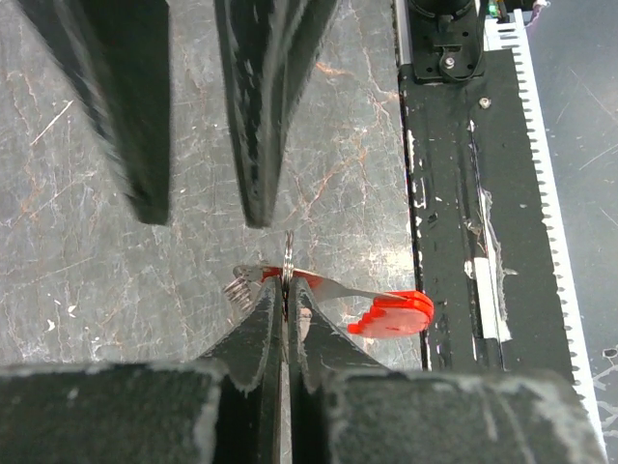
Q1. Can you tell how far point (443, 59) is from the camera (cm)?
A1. Around 42.7 cm.

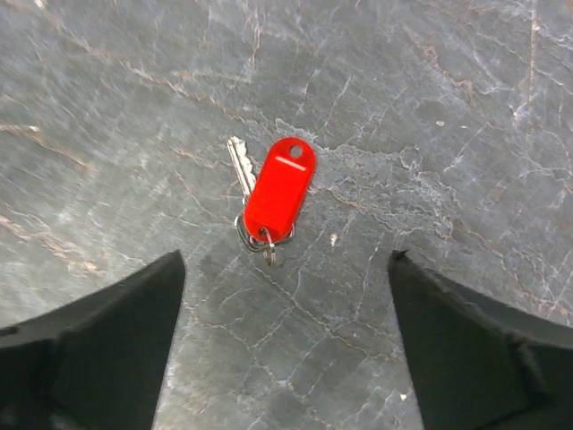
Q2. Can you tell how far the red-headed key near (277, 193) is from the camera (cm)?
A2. Around 17.1 cm.

